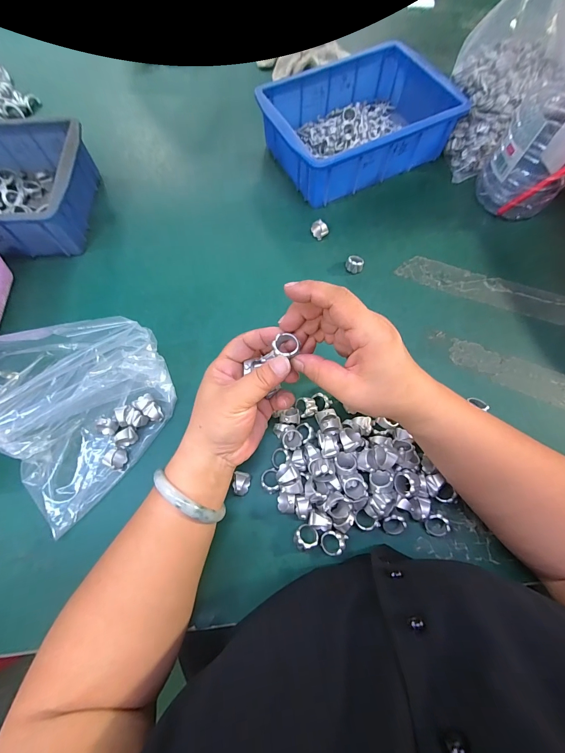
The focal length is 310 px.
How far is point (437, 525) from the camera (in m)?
0.287
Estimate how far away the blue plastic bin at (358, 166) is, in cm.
44.5
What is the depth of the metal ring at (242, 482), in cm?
30.2
